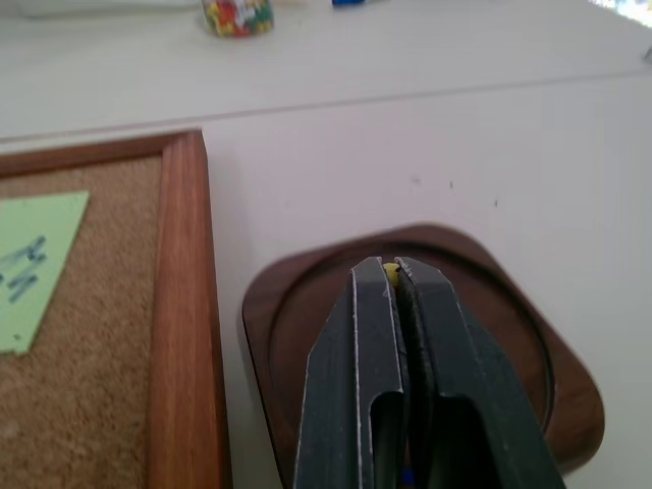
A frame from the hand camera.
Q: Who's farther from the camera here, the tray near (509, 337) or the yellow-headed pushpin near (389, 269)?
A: the tray
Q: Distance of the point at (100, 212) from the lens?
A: roughly 6.6 inches
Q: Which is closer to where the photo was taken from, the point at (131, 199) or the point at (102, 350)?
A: the point at (102, 350)
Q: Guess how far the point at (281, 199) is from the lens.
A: roughly 7.5 inches
